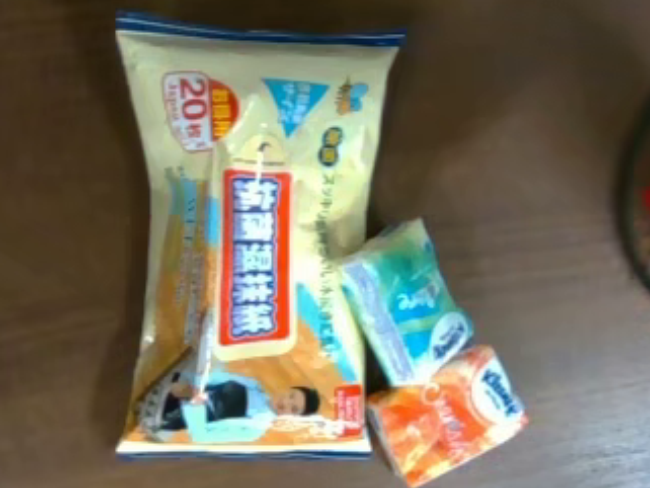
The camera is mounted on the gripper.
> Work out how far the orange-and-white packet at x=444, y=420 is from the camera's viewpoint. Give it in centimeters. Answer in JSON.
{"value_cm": 35}
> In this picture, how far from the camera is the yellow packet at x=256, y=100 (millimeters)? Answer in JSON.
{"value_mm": 299}
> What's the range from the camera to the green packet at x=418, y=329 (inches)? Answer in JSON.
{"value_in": 13}
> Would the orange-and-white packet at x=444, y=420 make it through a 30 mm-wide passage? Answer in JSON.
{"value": false}
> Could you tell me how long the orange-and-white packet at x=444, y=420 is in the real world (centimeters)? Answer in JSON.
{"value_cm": 7}
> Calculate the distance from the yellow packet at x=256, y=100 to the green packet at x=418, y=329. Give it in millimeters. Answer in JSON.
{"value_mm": 135}
